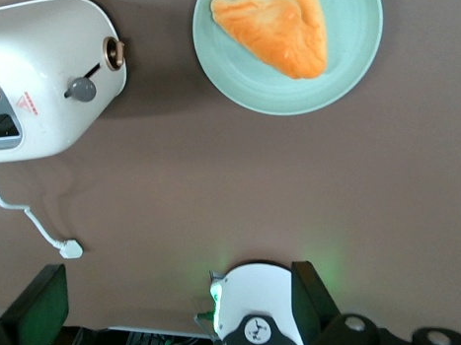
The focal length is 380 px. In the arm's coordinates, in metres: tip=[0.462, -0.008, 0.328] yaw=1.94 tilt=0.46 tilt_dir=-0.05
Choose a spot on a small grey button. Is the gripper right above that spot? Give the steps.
Small grey button: pixel (82, 91)
Spot straight below the gripper: (251, 37)
Gap right in the picture ≈ -0.143 m
Gap up in the picture ≈ -0.023 m
Picture right, in the arm's axes = (cos(yaw), sin(yaw)) = (cos(1.94), sin(1.94)) = (-0.361, 0.933)
Picture up, in the arm's axes = (-sin(yaw), cos(yaw)) = (-0.933, -0.361)
Move = gap right × picture right + gap up × picture up = -0.143 × (-0.361, 0.933) + (-0.023) × (-0.933, -0.361) = (0.073, -0.125) m
Goal = tip + move = (0.462, -0.008) + (0.073, -0.125) = (0.535, -0.133) m
Distance to move = √(0.073² + (-0.125)²) = 0.145 m
Lined up (within 0.02 m)? 0.145 ≥ 0.02, so no
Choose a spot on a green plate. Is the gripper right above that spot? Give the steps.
Green plate: pixel (359, 38)
Spot straight below the gripper: (251, 37)
Gap right in the picture ≈ 0.114 m
Gap up in the picture ≈ -0.009 m
Picture right, in the arm's axes = (cos(yaw), sin(yaw)) = (cos(1.94), sin(1.94)) = (-0.361, 0.933)
Picture up, in the arm's axes = (-sin(yaw), cos(yaw)) = (-0.933, -0.361)
Move = gap right × picture right + gap up × picture up = 0.114 × (-0.361, 0.933) + (-0.009) × (-0.933, -0.361) = (-0.033, 0.110) m
Goal = tip + move = (0.462, -0.008) + (-0.033, 0.110) = (0.429, 0.102) m
Distance to move = √((-0.033)² + 0.110²) = 0.115 m
Lined up (within 0.02 m)? 0.115 ≥ 0.02, so no
